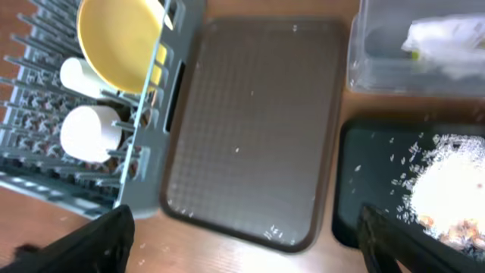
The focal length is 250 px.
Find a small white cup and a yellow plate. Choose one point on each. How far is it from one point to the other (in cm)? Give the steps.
Small white cup: pixel (89, 136), depth: about 45.1 cm
Yellow plate: pixel (118, 23), depth: about 41.0 cm
Offset across the image: about 20.4 cm
Depth offset = 45.1 - 41.0 = 4.1 cm
Distance = sqrt(offset across the image^2 + depth offset^2) = sqrt(20.4^2 + 4.1^2) = 20.8 cm
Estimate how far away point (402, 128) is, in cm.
37.4
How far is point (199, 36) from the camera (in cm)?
51.9
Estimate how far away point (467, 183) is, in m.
0.337
